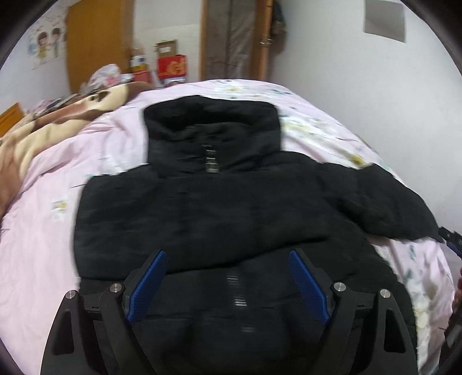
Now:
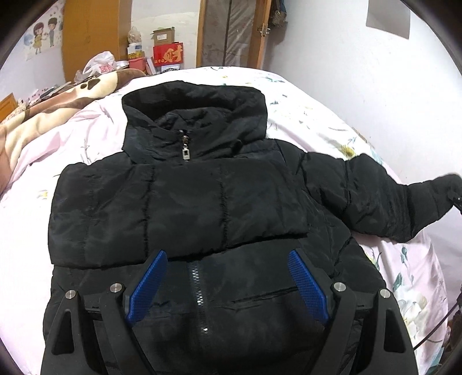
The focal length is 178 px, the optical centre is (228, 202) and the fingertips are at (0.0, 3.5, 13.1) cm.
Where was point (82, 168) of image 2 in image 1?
[109, 180]
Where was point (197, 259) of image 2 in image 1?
[234, 265]
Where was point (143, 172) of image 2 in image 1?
[177, 185]
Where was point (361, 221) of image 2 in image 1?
[374, 224]
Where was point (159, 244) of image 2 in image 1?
[199, 253]
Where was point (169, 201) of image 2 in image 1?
[207, 212]
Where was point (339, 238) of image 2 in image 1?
[355, 240]
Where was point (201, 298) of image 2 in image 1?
[238, 302]
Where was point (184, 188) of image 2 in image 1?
[220, 200]
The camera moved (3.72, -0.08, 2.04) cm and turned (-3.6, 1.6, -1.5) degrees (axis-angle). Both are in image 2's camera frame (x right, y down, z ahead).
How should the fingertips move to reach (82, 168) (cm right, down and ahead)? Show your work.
Match in image 1: (109, 180)
Lens distortion: too large to triangulate
Depth by eye ≈ 20.0 cm
Right of the camera ≈ -22.5 cm
Down from the camera ≈ -5.1 cm
Offset = (right, down, depth) - fingertips = (-22.5, -5.1, 20.0) - (0.0, 3.5, 13.1) = (-22.5, -8.6, 6.9) cm
Is that point where the fingertips would close? no
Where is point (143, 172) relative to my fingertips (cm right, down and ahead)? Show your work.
Match in image 1: (177, 185)
Lens distortion: too large to triangulate
Depth by eye ≈ 22.8 cm
Right of the camera ≈ -12.0 cm
Down from the camera ≈ -4.1 cm
Offset = (right, down, depth) - fingertips = (-12.0, -4.1, 22.8) - (0.0, 3.5, 13.1) = (-12.0, -7.6, 9.7) cm
Is that point where the fingertips would close? no
